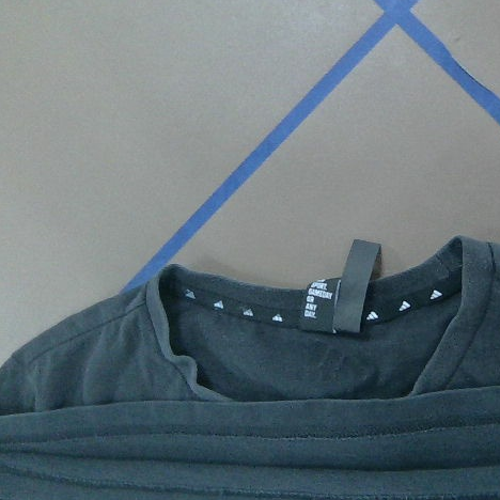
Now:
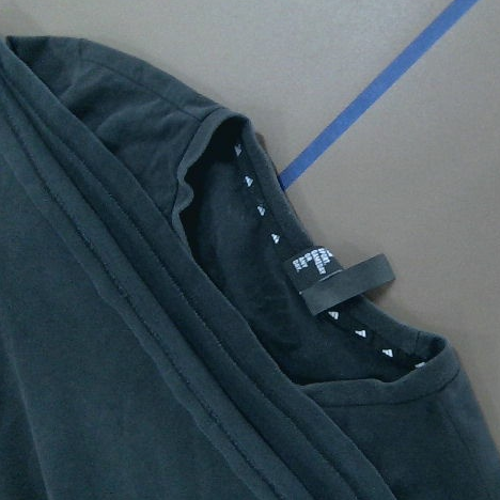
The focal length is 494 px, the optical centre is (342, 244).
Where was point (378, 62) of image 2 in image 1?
[280, 108]
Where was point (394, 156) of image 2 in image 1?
[297, 198]
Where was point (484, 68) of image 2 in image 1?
[376, 115]
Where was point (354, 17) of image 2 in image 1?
[257, 66]
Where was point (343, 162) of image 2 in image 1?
[250, 204]
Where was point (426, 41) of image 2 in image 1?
[324, 89]
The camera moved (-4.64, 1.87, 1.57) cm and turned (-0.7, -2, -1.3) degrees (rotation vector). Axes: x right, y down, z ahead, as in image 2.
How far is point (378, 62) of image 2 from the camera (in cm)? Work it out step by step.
Match in image 1: (280, 108)
Lens distortion: small
Corrected for the turn = (280, 108) rotated by (0.7, 2, 1.3) degrees = (300, 101)
Parallax in x = 300 - 378 = -78 px
Pixels from centre = 300 - 342 = -42 px
Depth = (focal length · move right - pixels from centre · move ahead) / parallax = (494 · (-4.64) - (-42) · 1.57) / (-78) = (-2292.16 - (-65.94)) / (-78) = -2226.22 / (-78) = 28.5 cm
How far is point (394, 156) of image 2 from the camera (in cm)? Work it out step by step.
Match in image 1: (297, 198)
Lens distortion: small
Corrected for the turn = (297, 198) rotated by (0.7, 2, 1.3) degrees = (315, 191)
Parallax in x = 315 - 394 = -79 px
Pixels from centre = 315 - 342 = -27 px
Depth = (focal length · move right - pixels from centre · move ahead) / parallax = (494 · (-4.64) - (-27) · 1.57) / (-79) = (-2292.16 - (-42.39)) / (-79) = -2249.77 / (-79) = 28.5 cm
